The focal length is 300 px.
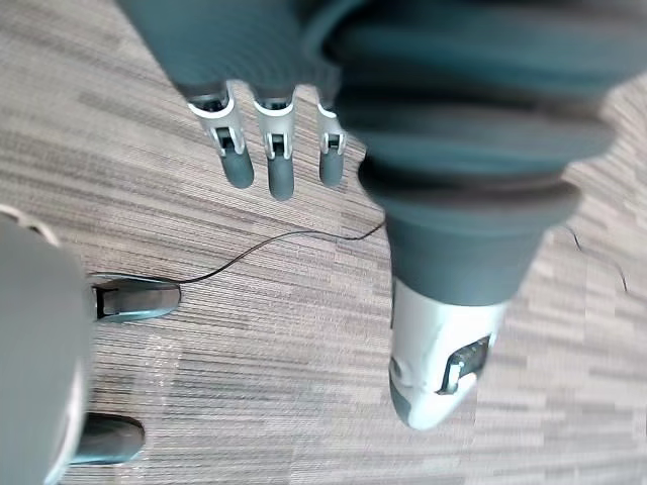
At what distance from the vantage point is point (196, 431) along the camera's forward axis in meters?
0.53

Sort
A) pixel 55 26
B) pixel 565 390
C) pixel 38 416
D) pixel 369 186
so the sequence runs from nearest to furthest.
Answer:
1. pixel 369 186
2. pixel 38 416
3. pixel 55 26
4. pixel 565 390

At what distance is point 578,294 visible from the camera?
102.2 centimetres

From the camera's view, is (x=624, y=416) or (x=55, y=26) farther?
(x=624, y=416)

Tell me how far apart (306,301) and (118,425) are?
0.36 m

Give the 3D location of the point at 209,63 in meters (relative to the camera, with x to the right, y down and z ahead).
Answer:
(-0.026, -0.040, 0.066)

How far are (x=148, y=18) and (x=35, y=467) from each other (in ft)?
0.86

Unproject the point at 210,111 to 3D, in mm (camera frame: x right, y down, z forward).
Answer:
(-40, -47, 103)

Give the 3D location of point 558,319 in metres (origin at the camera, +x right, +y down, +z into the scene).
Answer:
(0.710, 0.214, 0.964)

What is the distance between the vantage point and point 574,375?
97.6 centimetres

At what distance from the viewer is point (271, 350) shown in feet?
1.94

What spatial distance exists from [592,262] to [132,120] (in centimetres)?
138.6

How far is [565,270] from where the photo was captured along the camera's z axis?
1.00 meters

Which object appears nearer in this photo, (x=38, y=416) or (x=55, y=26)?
(x=38, y=416)

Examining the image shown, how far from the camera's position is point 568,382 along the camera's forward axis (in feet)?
3.14

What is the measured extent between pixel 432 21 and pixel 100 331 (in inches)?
23.76

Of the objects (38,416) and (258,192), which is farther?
(258,192)

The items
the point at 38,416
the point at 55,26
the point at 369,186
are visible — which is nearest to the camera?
the point at 369,186

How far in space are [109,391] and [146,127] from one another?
1.422ft

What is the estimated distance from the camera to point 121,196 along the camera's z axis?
0.51 metres

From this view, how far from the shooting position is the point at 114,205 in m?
0.50

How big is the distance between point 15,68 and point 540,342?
4.307ft

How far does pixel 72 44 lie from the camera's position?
490 mm
